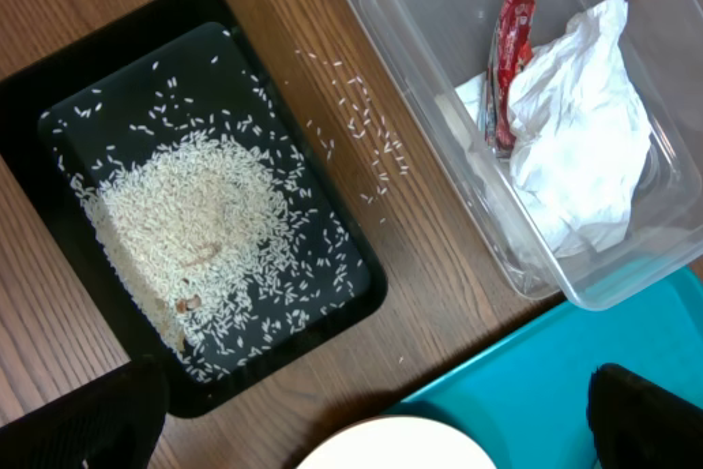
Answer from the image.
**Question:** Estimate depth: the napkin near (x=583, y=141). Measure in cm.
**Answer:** About 32.7 cm.

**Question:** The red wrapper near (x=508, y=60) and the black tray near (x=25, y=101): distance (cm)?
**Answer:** Approximately 36.0 cm.

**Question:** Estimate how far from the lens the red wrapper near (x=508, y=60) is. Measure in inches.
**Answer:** About 13.4 in.

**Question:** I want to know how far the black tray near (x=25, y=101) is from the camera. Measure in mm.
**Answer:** Roughly 318 mm.

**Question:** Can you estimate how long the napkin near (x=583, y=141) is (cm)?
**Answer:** I make the napkin near (x=583, y=141) about 16.4 cm.

